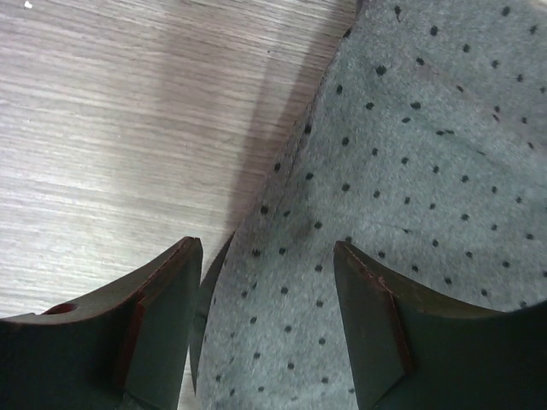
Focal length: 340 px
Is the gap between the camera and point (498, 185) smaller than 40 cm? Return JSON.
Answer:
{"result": true}
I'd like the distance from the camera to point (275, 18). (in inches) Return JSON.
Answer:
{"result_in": 6.7}
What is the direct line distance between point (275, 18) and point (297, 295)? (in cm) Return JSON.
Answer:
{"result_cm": 14.8}
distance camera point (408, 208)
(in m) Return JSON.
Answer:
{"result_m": 0.191}
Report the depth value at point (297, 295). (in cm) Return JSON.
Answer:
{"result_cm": 18.9}
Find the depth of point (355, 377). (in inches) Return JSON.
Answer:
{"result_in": 4.5}
